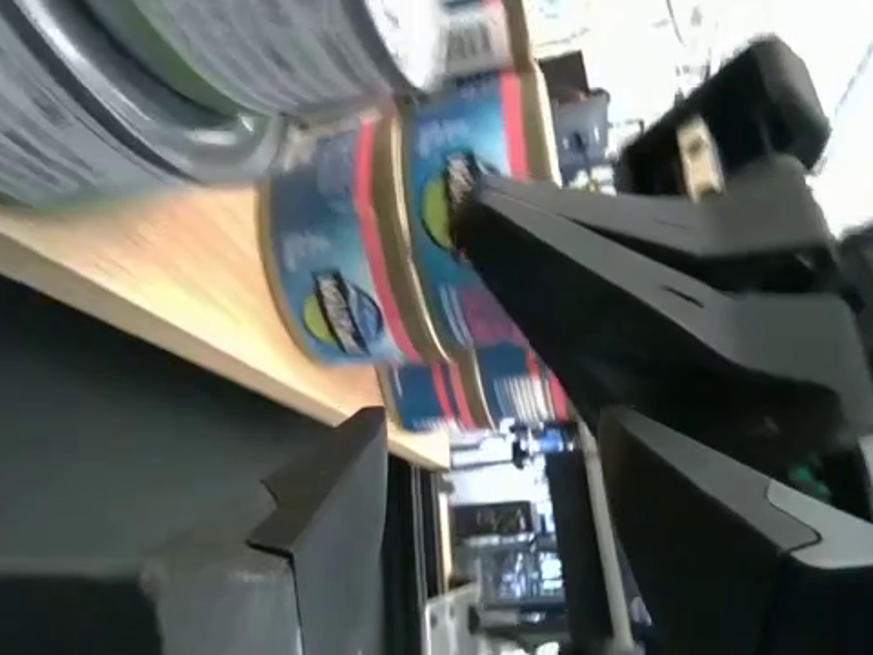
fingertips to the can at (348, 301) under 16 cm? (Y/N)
Y

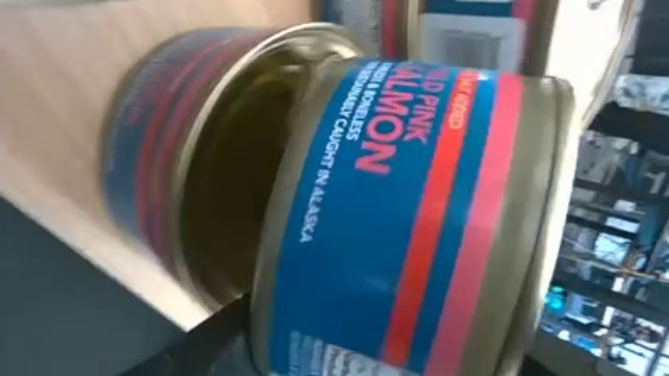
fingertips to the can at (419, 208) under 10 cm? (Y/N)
Y

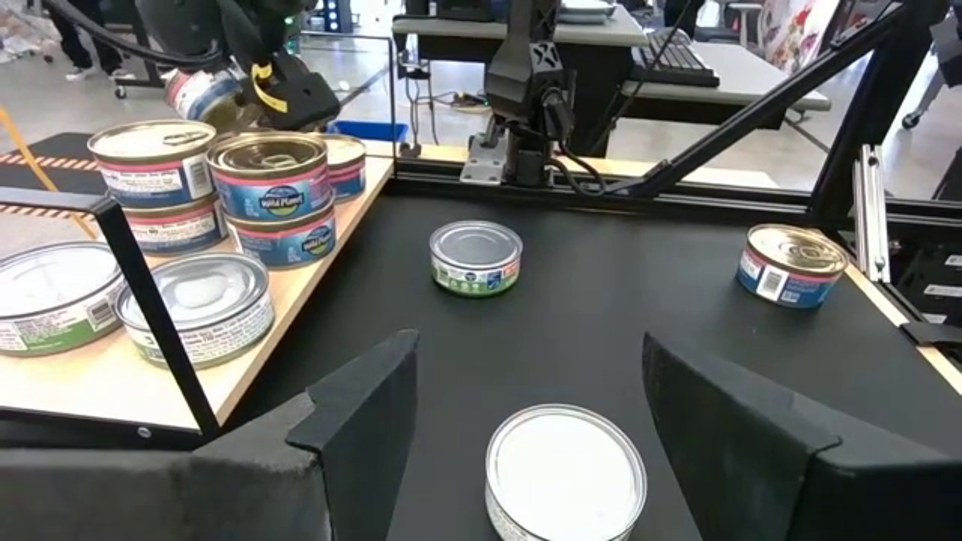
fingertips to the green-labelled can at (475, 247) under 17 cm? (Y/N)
N

